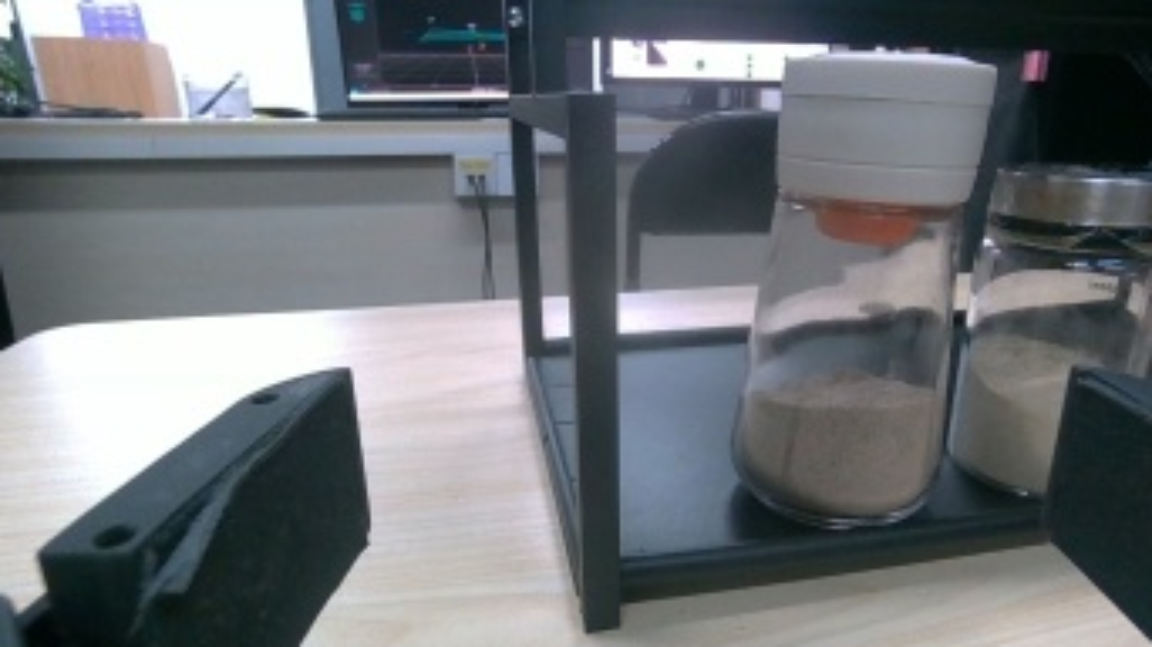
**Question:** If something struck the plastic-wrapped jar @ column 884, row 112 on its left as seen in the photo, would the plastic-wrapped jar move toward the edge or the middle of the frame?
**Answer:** The edge

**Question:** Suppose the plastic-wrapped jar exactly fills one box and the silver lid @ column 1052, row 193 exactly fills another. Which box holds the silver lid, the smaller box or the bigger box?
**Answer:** The smaller box

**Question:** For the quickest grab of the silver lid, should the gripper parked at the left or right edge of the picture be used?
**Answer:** Right

